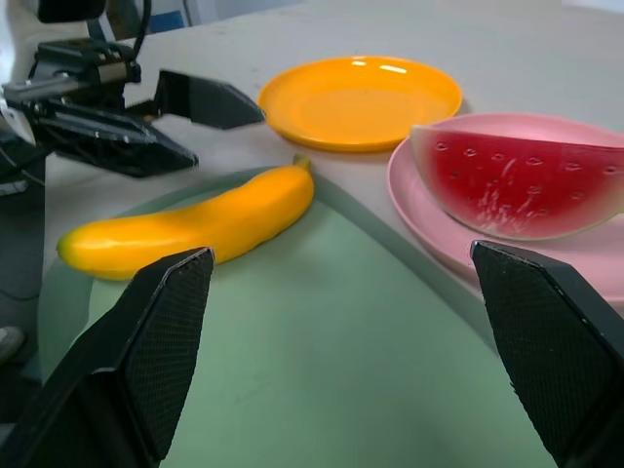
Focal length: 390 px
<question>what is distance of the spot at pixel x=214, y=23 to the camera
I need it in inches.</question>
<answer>27.5 inches</answer>
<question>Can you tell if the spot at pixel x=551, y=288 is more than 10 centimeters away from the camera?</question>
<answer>no</answer>
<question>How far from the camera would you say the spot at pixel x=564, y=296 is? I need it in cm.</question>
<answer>6.8 centimeters</answer>
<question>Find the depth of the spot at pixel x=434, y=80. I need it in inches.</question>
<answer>15.5 inches</answer>
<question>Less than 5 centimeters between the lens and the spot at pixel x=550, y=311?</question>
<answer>no</answer>
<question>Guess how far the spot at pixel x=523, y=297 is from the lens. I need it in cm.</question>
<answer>7.9 centimeters</answer>
